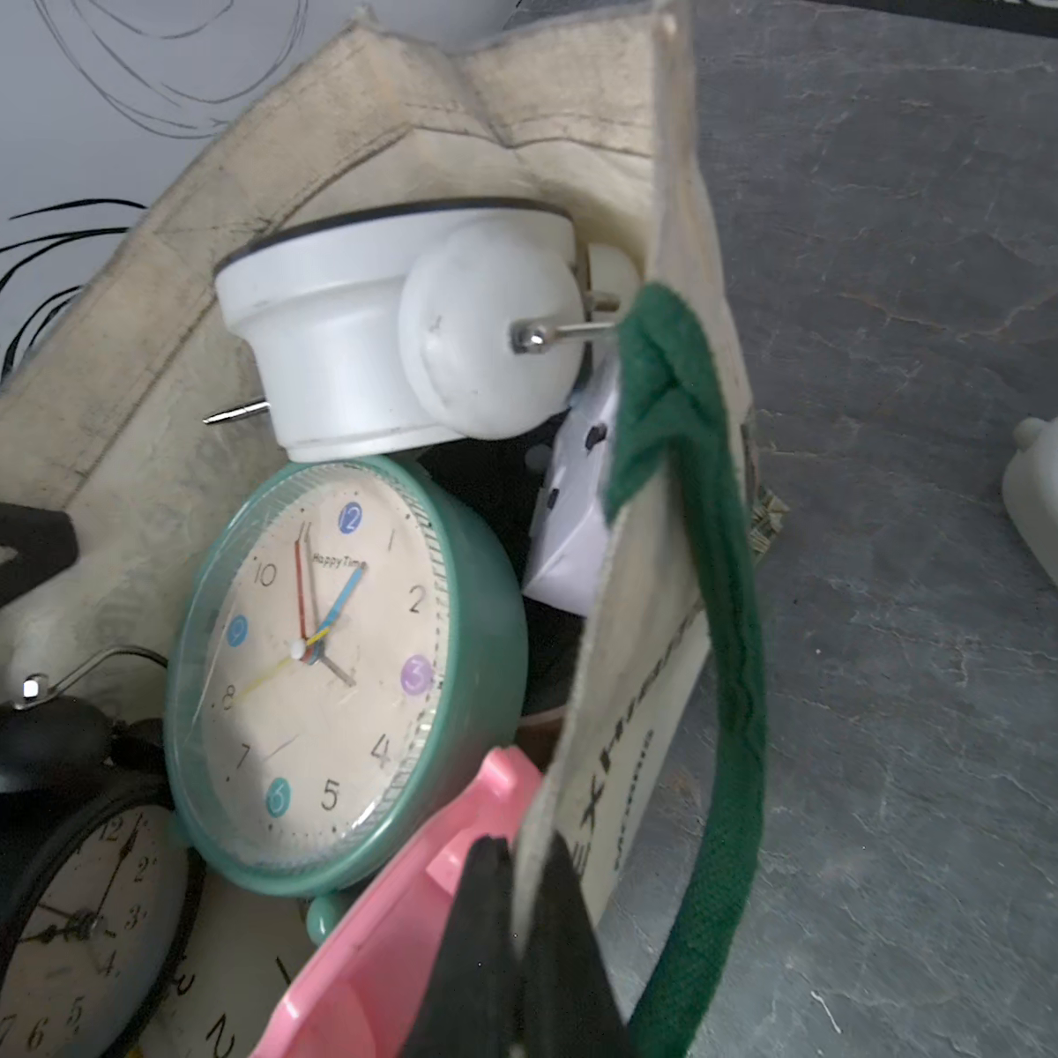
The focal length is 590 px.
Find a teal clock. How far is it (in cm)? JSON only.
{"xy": [346, 685], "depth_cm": 17.6}
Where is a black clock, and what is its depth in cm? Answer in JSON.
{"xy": [11, 912], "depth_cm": 14.9}
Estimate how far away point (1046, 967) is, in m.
0.230
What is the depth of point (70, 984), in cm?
16.6
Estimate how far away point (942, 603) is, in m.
0.277
